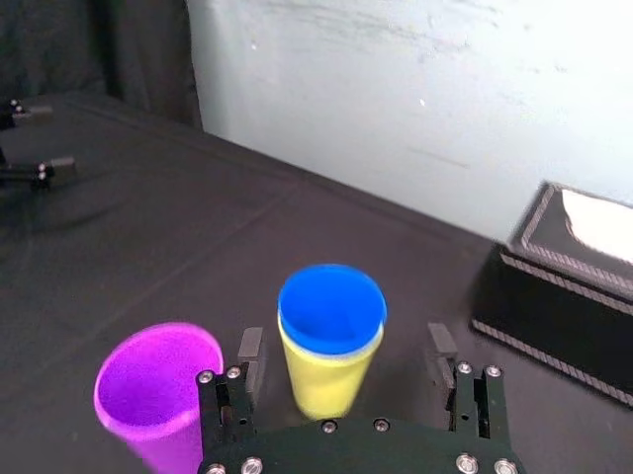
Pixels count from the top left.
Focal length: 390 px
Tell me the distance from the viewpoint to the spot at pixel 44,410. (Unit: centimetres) approximately 26.6 cm
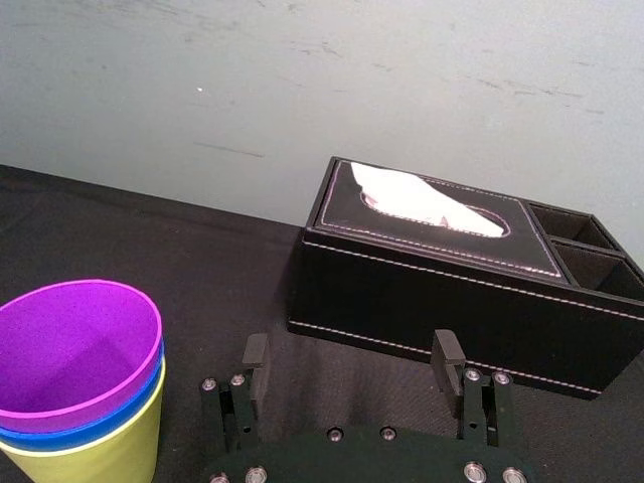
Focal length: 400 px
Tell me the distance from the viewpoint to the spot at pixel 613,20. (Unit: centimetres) approximately 49.0 cm
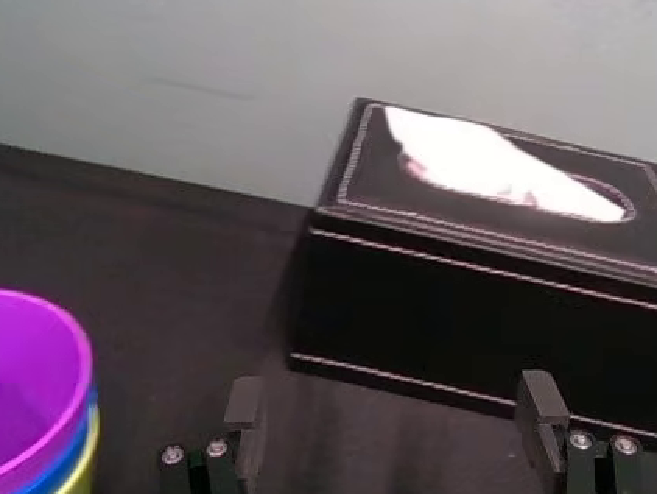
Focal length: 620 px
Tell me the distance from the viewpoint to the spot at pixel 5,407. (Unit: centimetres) approximately 19.2 cm
